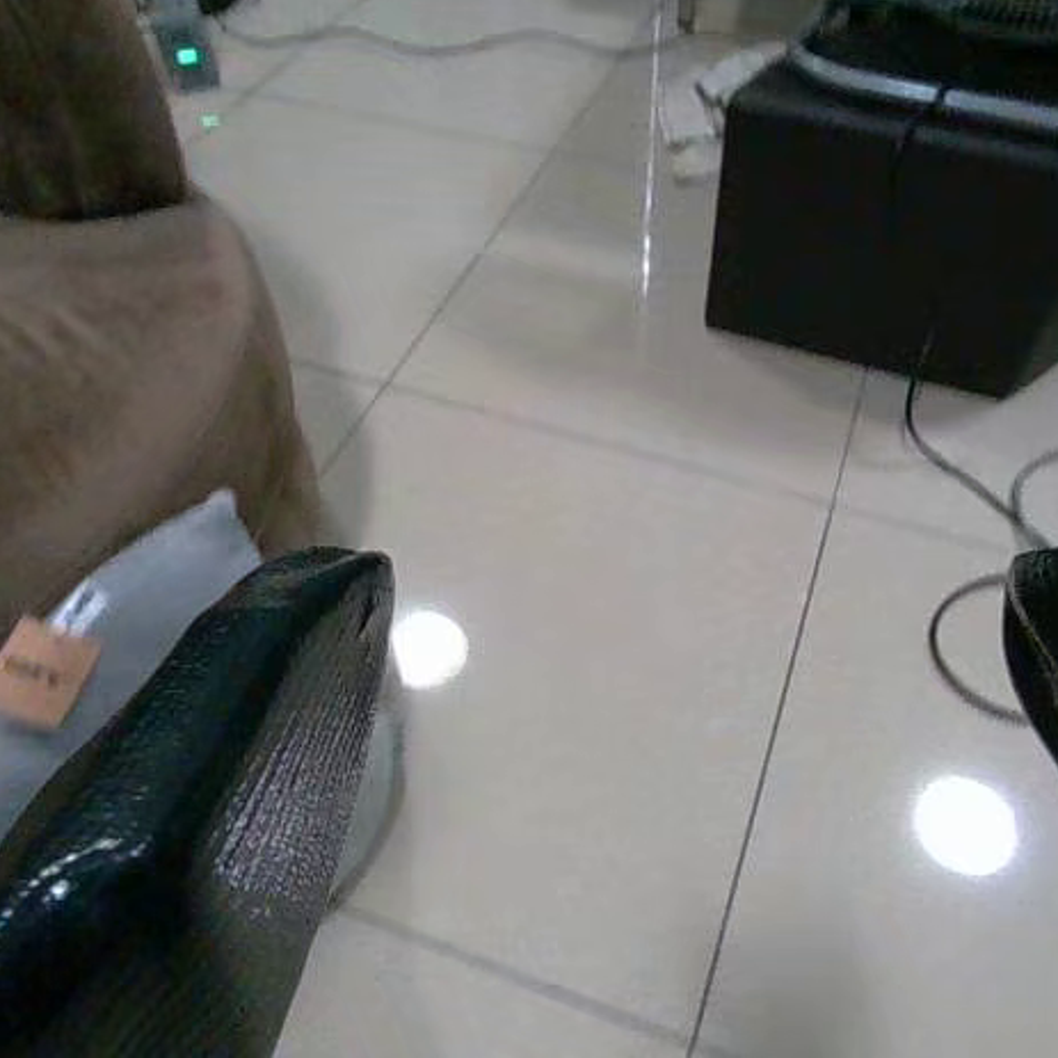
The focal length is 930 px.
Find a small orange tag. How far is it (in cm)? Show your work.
Location: (33, 682)
Endpoints: (0, 651), (79, 693)
Span in pixels = √((79 - 0)² + (693 - 651)²) = 89 px
Actual span ≈ 4.4 cm
Distance from the camera = focal length × actual span / span in pixels = 930 × 4.4 / 89 = 46.0 cm
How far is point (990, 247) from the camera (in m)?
0.939
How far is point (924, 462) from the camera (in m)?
1.024
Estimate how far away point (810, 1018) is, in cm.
69.6
